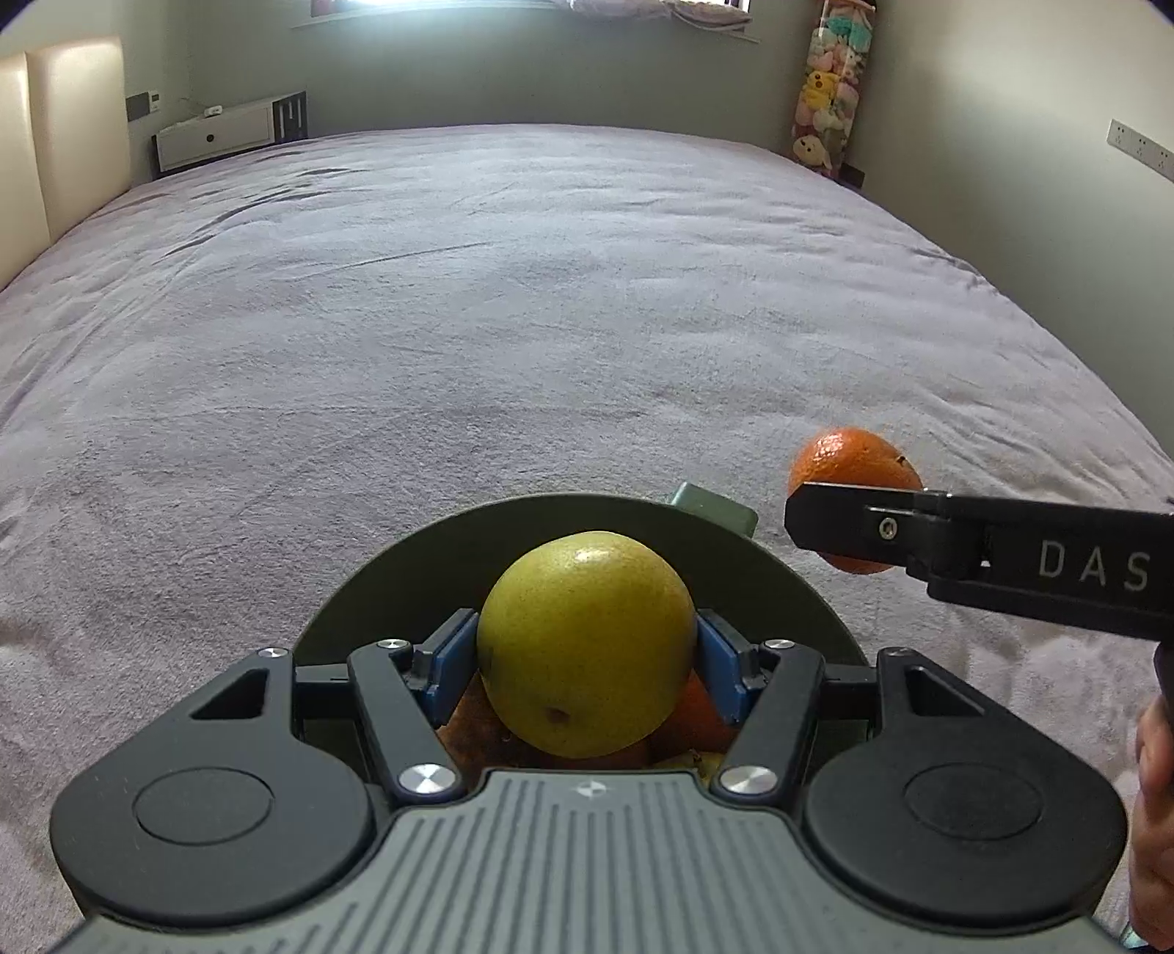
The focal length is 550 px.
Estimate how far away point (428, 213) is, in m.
0.642
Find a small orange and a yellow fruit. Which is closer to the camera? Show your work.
Small orange: pixel (845, 455), depth: about 14.6 cm
Yellow fruit: pixel (588, 627), depth: about 12.0 cm
Comparison: 12.0 < 14.6
Closer: yellow fruit
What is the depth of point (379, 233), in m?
0.584
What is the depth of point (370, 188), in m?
0.732
